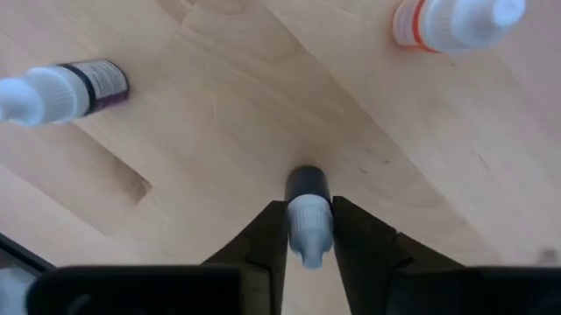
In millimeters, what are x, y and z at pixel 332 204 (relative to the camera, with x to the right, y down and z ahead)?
(18, 16, 100)

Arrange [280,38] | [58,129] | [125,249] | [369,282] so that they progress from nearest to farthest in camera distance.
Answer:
[369,282]
[280,38]
[58,129]
[125,249]

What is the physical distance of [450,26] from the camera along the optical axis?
0.07 m

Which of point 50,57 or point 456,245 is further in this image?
point 456,245

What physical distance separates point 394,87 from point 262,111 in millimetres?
52

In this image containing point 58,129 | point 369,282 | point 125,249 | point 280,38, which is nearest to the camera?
point 369,282

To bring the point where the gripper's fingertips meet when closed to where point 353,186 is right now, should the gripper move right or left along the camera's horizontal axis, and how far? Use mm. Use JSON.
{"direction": "right", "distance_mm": 22}

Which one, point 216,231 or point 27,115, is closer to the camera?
point 27,115

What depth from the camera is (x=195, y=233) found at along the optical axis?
0.15 meters

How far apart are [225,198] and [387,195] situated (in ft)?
0.24

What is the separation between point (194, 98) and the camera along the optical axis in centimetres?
11.5

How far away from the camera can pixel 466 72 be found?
103 mm

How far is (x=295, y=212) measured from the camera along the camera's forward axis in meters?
0.10

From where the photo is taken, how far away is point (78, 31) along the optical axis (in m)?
0.11

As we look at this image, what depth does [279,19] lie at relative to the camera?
0.10 meters

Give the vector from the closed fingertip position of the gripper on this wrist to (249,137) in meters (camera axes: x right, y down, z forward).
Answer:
(-0.024, -0.027, 0.011)

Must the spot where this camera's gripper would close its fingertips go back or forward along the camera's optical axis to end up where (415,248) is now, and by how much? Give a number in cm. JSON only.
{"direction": "back", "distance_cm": 4.4}

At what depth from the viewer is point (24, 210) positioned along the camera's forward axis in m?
0.15

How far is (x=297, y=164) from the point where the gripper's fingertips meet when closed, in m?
0.02

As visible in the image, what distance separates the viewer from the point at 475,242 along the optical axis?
0.14 metres

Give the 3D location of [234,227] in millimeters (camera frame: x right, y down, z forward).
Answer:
(-24, 34, 142)

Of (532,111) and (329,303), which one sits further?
(329,303)

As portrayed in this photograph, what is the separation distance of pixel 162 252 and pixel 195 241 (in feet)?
0.07

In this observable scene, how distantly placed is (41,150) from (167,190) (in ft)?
0.20

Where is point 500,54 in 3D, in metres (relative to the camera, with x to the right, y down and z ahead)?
(0.078, -0.037, 0.099)

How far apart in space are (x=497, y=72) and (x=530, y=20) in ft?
0.06
